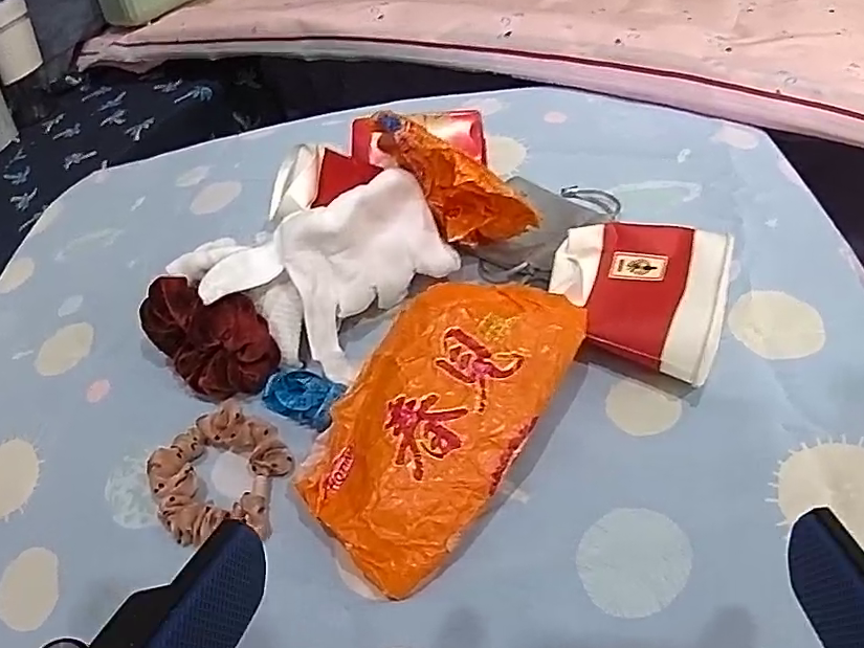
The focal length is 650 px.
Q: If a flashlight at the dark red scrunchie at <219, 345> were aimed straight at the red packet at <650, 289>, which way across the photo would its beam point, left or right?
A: Right.
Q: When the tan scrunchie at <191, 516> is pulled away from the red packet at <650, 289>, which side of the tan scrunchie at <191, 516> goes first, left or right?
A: Left.
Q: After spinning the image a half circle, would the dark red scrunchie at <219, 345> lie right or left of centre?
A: Right.
